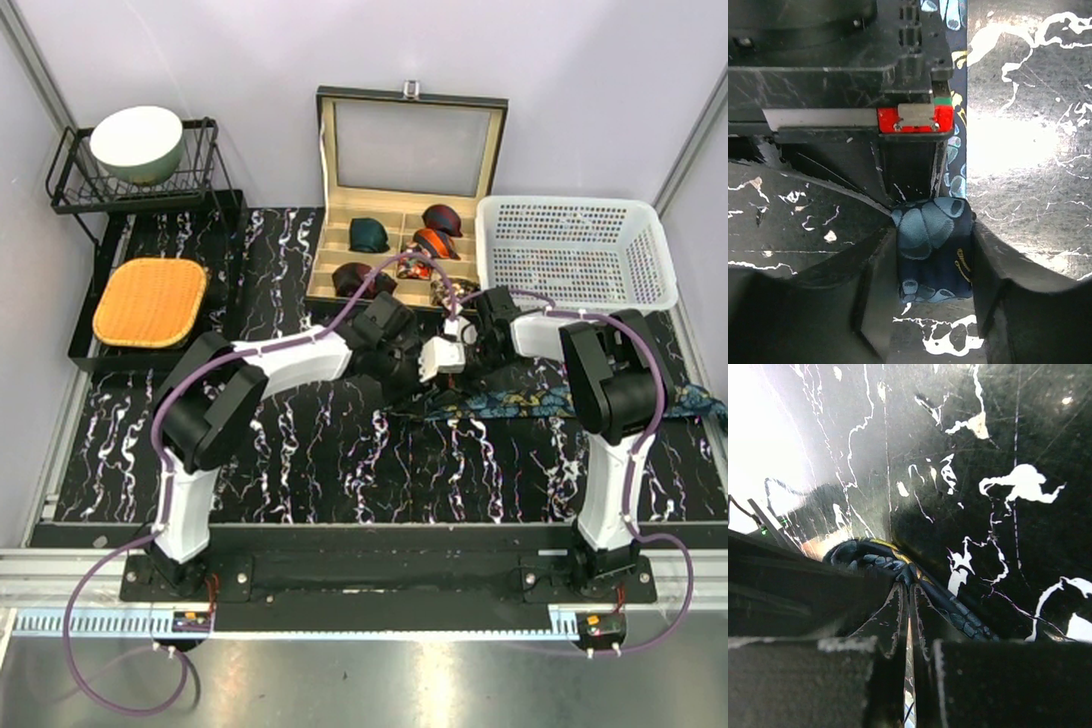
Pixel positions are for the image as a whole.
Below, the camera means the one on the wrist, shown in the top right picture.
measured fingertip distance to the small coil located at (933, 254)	0.027 meters
